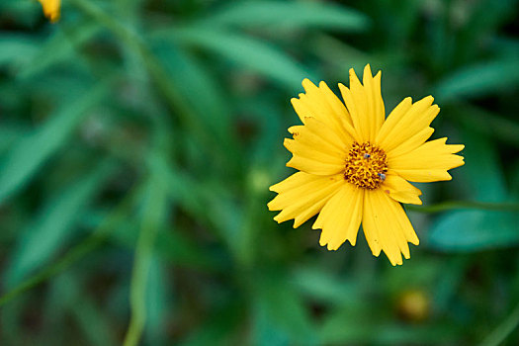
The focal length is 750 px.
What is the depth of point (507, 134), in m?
0.29
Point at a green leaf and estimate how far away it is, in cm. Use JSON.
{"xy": [247, 54], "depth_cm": 26.2}
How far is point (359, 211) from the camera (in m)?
0.18
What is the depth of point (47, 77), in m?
0.30
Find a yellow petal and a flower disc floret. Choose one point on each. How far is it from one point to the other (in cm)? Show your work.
Yellow petal: at (364, 104), depth: about 17.6 cm
Flower disc floret: at (366, 165), depth: about 18.0 cm
Gap in the image plane: about 1.4 cm
Depth gap = 18.0 - 17.6 = 0.4 cm
Total distance = sqrt(gap in the image plane^2 + depth gap^2) = sqrt(1.4^2 + 0.4^2) = 1.5 cm
